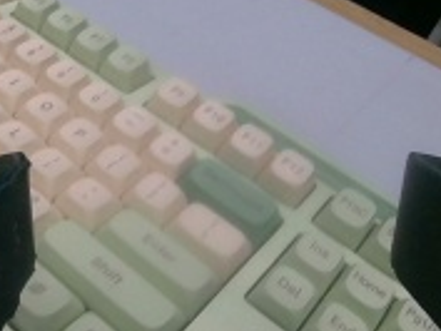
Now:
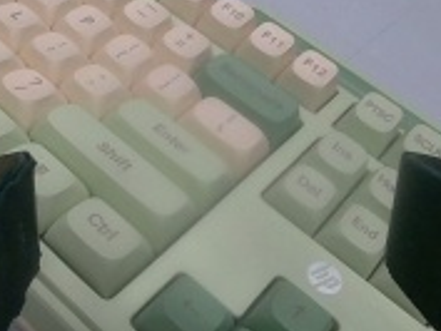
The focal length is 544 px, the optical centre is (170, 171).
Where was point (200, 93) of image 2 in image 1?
[186, 199]
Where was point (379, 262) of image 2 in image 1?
out of view
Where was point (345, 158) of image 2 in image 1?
[322, 256]
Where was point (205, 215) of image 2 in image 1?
[192, 321]
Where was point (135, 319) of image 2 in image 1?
out of view
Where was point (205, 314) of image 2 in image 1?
out of view
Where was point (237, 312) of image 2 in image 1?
out of view
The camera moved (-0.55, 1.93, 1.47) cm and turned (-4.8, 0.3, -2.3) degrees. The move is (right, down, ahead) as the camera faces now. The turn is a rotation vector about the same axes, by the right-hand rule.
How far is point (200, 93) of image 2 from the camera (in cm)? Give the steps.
Same point in image 1: (186, 199)
Lens distortion: small
Corrected for the turn = (186, 199) rotated by (4.8, -0.3, 2.3) degrees = (183, 154)
Parallax in y = 154 - 93 = 61 px
Pixels from centre = 154 - 171 = -17 px
Depth = (focal length * move down - pixels from centre * move ahead) / parallax = (544 * 1.93 - (-17) * 1.47) / 61 = (1049.92 - (-24.99)) / 61 = 1074.91 / 61 = 17.6 cm
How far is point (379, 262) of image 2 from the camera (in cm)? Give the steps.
Same point in image 1: out of view, so can't triangulate
Estimated depth ~ 15.5 cm
